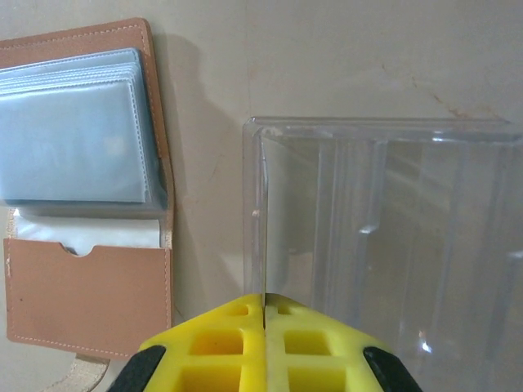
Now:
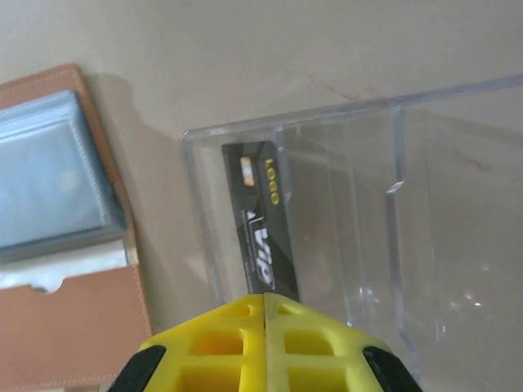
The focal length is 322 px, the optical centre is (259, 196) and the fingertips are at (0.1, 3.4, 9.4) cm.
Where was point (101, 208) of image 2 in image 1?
[144, 183]
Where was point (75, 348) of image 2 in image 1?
[94, 317]
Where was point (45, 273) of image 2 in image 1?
[77, 235]
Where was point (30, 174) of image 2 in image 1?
[79, 131]
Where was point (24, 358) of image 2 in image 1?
[44, 313]
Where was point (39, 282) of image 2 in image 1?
[70, 243]
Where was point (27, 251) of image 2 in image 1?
[63, 209]
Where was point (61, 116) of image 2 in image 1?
[120, 75]
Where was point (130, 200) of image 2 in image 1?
[175, 179]
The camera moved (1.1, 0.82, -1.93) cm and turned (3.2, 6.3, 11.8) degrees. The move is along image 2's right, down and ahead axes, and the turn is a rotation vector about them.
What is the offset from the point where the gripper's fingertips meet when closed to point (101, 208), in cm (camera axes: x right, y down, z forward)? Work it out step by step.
In image 1: (144, 183)
Lens distortion: small
Corrected for the turn = (144, 183) rotated by (-3.2, -6.3, -11.8) degrees = (104, 229)
Disparity in y = 229 - 208 = 21 px
Pixels from centre = 229 - 196 = 33 px
Depth = (focal length * move down - pixels from centre * move ahead) / disparity = (322 * 0.82 - 33 * (-1.93)) / 21 = (264.04 - (-63.69)) / 21 = 327.73 / 21 = 15.6 cm
Right of the camera = (x - centre x) * depth / focal length = (101 - 259) * 15.6 / 322 = -7.7 cm
Down from the camera = (y - centre y) * depth / focal length = (208 - 196) * 15.6 / 322 = 0.6 cm
Offset = (right, down, depth) - fingertips = (-7.7, 0.6, 15.6) - (0.1, 3.4, 9.4) = (-7.8, -2.8, 6.2) cm
Between the fingers? no
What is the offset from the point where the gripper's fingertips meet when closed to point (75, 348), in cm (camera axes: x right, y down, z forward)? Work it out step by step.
In image 1: (94, 317)
Lens distortion: small
Corrected for the turn = (94, 317) rotated by (-3.2, -6.3, -11.8) degrees = (75, 384)
Disparity in y = 384 - 348 = 36 px
Pixels from centre = 384 - 196 = 188 px
Depth = (focal length * move down - pixels from centre * move ahead) / disparity = (322 * 0.82 - 188 * (-1.93)) / 36 = (264.04 - (-362.84)) / 36 = 626.88 / 36 = 17.4 cm
Right of the camera ≈ -10.1 cm
Down from the camera ≈ 8.3 cm
Offset = (right, down, depth) - fingertips = (-10.1, 8.3, 17.4) - (0.1, 3.4, 9.4) = (-10.2, 4.9, 8.0) cm
Between the fingers? no
